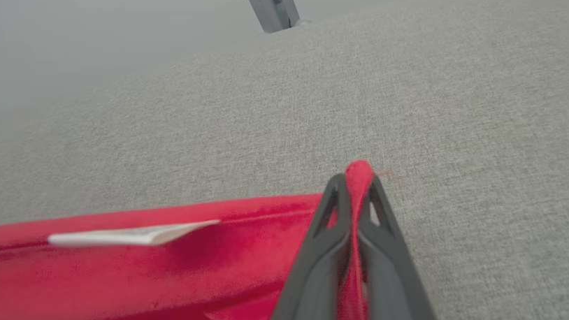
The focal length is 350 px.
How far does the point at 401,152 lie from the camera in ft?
0.564

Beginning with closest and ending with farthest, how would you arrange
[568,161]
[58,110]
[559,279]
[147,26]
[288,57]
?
[559,279] < [568,161] < [288,57] < [58,110] < [147,26]

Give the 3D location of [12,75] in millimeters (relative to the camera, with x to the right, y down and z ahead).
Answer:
(-517, -164, 728)

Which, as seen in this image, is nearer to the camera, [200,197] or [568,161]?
[568,161]

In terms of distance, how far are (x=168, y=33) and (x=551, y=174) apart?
631mm

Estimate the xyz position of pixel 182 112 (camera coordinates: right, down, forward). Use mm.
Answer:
(-74, -35, 269)

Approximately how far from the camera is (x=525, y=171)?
0.464 feet

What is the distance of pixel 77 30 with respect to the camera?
0.642 metres

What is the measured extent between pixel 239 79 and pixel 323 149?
4.64 inches

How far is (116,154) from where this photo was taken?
26.2cm

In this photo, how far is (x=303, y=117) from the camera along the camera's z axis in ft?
0.713

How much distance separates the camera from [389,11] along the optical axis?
28.1 centimetres

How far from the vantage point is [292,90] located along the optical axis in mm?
241

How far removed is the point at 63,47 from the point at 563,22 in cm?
76.1

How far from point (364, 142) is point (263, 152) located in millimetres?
61

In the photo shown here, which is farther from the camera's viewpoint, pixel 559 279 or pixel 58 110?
pixel 58 110

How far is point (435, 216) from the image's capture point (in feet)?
0.475
